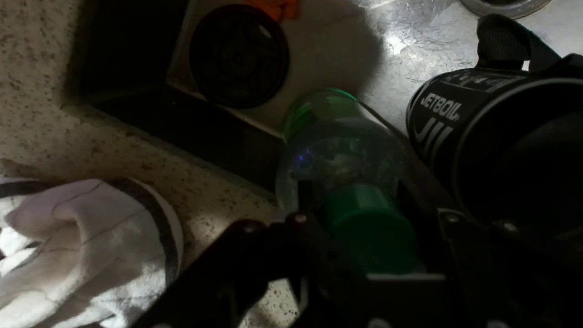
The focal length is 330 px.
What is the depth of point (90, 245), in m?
0.199
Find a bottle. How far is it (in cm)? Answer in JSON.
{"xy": [343, 154], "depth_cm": 17.8}
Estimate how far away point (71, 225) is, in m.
0.210
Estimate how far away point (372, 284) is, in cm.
8.4
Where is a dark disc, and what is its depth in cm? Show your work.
Location: (239, 51)
Edge pixels: (189, 56), (288, 56)
Apparent size = 288 - 189 = 99 px
Physical size: about 10.7 cm
Distance from the camera = focal length * physical size / apparent size = 330 * 10.7 / 99 = 35.7 cm
